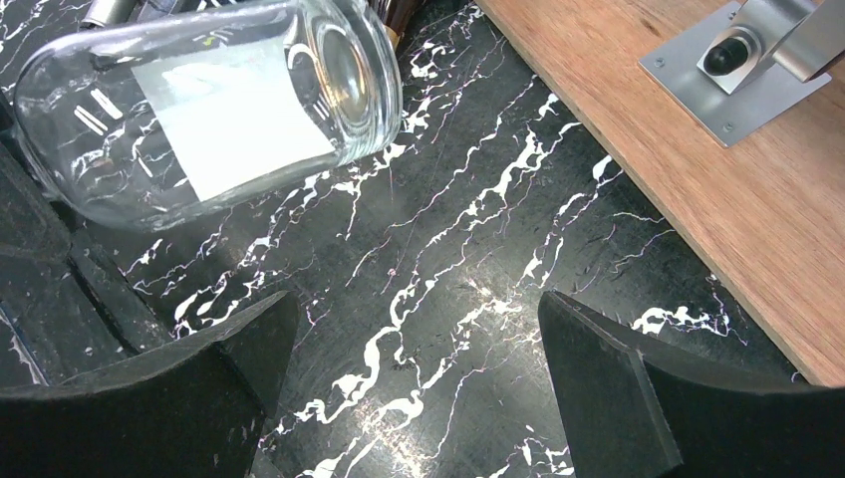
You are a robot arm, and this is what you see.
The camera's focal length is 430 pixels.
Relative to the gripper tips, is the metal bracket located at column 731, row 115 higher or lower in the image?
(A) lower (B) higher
B
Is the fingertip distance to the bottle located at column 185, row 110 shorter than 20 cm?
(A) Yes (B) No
A
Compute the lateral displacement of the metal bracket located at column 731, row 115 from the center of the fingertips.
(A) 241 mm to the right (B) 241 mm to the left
A
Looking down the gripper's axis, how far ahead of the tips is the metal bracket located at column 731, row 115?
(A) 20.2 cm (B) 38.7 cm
A
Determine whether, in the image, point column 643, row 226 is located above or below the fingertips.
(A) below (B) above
B
